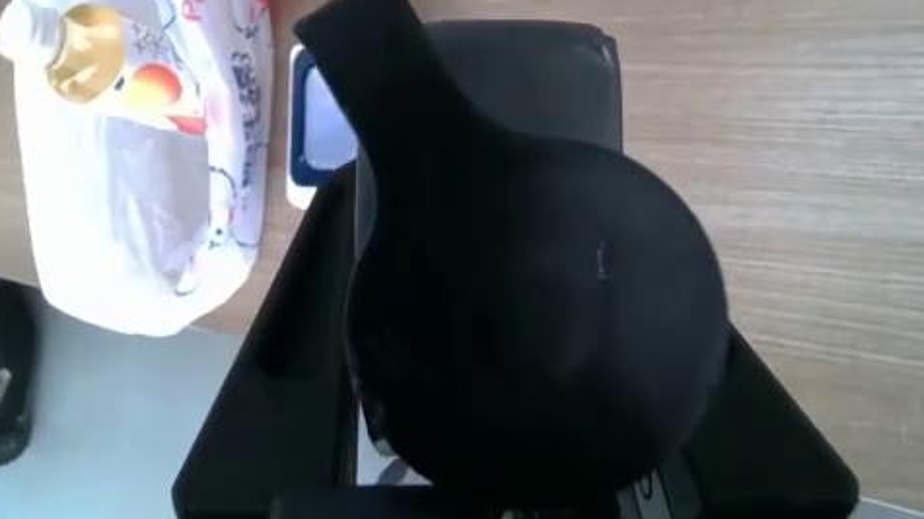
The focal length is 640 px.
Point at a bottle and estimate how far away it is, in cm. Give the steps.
Position in the image: (109, 61)
Endpoints: (89, 108), (123, 17)
Apparent span = sqrt((123 - 89)^2 + (108 - 17)^2) = 97 px
Real span ≈ 6.5 cm
Distance from the camera = focal length * real span / apparent span = 640 * 6.5 / 97 = 42.9 cm
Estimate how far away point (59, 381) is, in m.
1.851
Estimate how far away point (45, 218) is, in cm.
47.7
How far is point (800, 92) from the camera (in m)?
0.318
